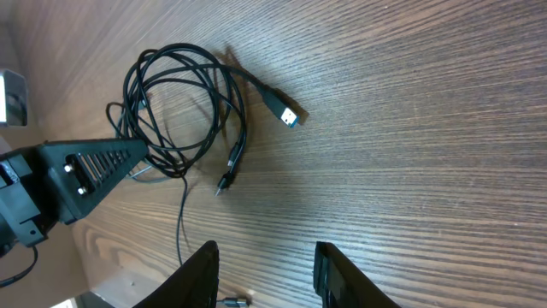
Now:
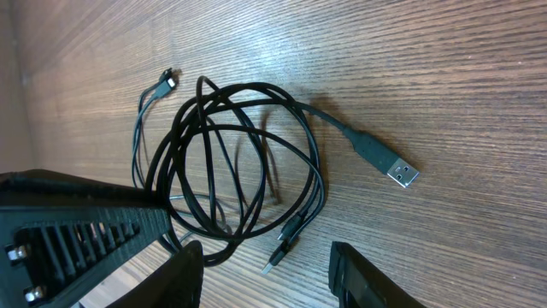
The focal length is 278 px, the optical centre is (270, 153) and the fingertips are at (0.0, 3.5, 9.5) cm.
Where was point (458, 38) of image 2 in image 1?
[333, 16]
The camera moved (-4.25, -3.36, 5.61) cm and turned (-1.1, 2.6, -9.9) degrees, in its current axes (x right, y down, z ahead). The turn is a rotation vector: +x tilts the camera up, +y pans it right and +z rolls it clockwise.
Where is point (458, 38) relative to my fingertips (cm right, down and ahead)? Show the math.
Same point in image 1: (333, 16)
Lens distortion: small
With the camera's turn undone = (333, 16) rotated by (1.1, -2.6, 9.9) degrees = (343, 23)
Disparity in x = 343 - 458 = -115 px
Pixels from centre = 343 - 270 = 73 px
Depth = (focal length * move right - pixels from centre * move ahead) / disparity = (278 * (-4.25) - 73 * 5.61) / (-115) = (-1181.5 - 409.53) / (-115) = -1591.03 / (-115) = 13.8 cm
Right of the camera ~ 9.5 cm
Down from the camera ~ -5.8 cm
From the fingertips = (right, down, depth) - fingertips = (9.5, -5.8, 13.8) - (0.0, 3.5, 9.5) = (9.5, -9.3, 4.3) cm
Between the fingers? no
